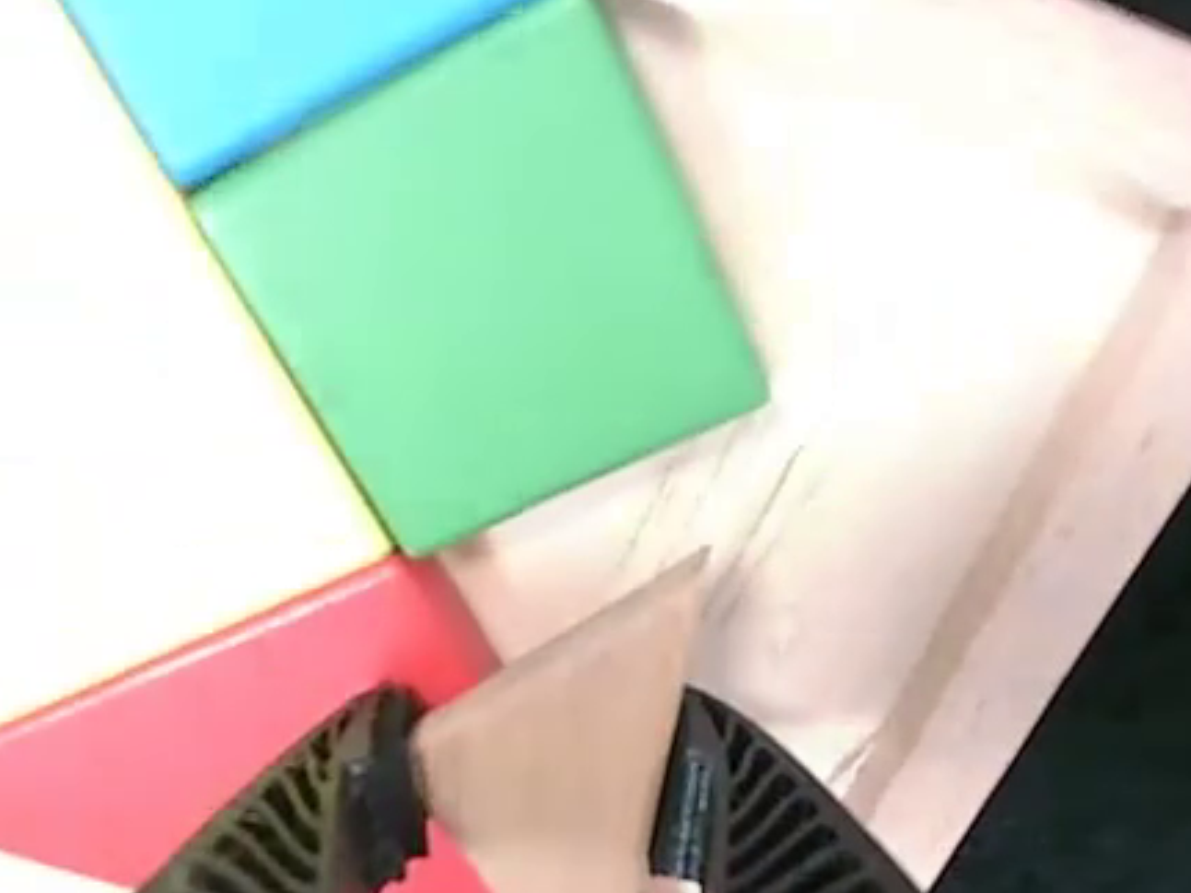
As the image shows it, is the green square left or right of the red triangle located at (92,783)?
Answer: Right
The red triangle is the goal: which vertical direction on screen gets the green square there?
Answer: Down
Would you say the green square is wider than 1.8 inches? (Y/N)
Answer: N
